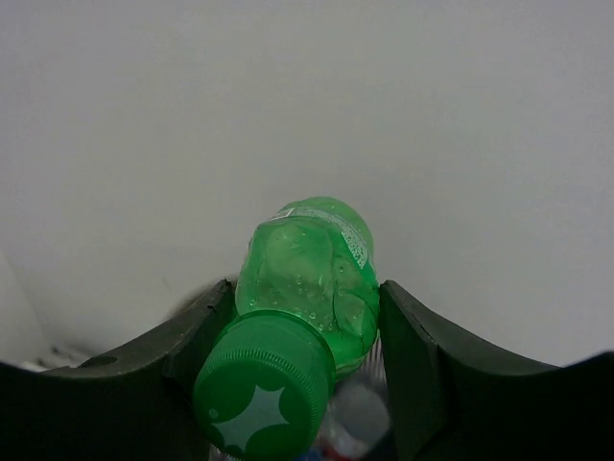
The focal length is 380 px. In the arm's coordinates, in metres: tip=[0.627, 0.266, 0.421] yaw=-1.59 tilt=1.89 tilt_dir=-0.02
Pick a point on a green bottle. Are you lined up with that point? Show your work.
Green bottle: pixel (309, 264)
Where the gripper would land if it went straight down: (306, 290)
Error right in the picture ≈ 0.001 m
Error up in the picture ≈ -0.022 m (as if seen from straight overhead; perspective puts the point's pixel above the landing spot)
Picture right, in the arm's axes = (cos(yaw), sin(yaw)) = (cos(-1.59), sin(-1.59)) = (-0.019, -1.000)
Picture up, in the arm's axes = (-sin(yaw), cos(yaw)) = (1.000, -0.019)
Move = error right × picture right + error up × picture up = 0.001 × (-0.019, -1.000) + (-0.022) × (1.000, -0.019) = (-0.022, -0.001) m
Goal = tip + move = (0.627, 0.266) + (-0.022, -0.001) = (0.605, 0.265) m
Distance to move = √((-0.022)² + (-0.001)²) = 0.022 m
Lined up (within 0.02 m)? 0.022 ≥ 0.02, so no
